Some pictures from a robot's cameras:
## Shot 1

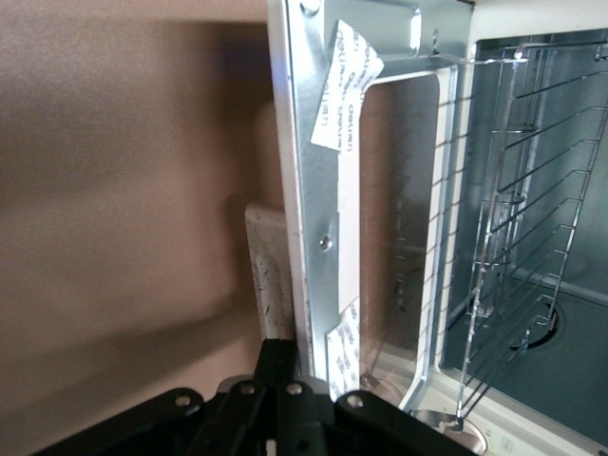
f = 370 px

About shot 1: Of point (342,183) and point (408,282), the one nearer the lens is point (342,183).
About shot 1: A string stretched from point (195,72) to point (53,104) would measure 52 mm.
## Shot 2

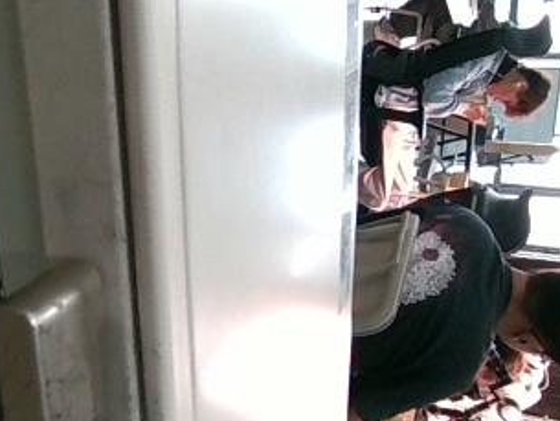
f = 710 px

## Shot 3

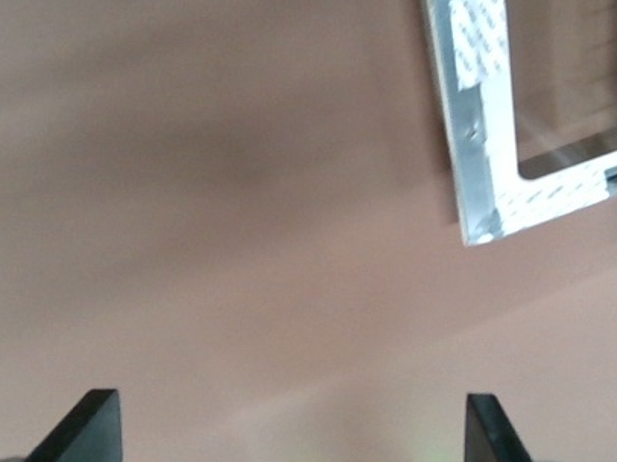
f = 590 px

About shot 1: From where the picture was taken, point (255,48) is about 162 mm away.
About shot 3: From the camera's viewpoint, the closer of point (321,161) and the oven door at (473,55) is the oven door at (473,55).
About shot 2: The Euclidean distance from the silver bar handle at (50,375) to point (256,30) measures 108 mm.
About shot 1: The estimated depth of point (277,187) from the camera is 192 mm.
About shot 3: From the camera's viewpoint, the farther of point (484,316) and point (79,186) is point (484,316).
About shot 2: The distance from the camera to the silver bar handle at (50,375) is 140 mm.
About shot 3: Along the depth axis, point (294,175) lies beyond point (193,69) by 52 mm.
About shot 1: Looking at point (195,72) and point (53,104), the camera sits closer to point (53,104).
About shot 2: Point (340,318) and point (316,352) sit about 41 mm from each other.
